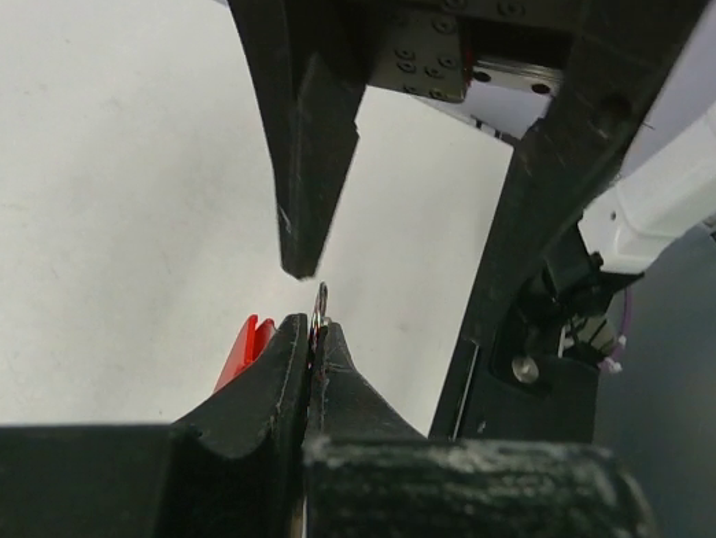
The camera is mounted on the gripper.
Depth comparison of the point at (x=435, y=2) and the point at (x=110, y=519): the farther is the point at (x=435, y=2).
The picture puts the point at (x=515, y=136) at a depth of seventy-nine centimetres.
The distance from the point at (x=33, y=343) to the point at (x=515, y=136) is sixty-six centimetres.
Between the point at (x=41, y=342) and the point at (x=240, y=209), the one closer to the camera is the point at (x=41, y=342).
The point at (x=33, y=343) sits forty-five centimetres from the camera.
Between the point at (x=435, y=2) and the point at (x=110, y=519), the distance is thirteen centimetres.
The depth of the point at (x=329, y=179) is seventeen centimetres.
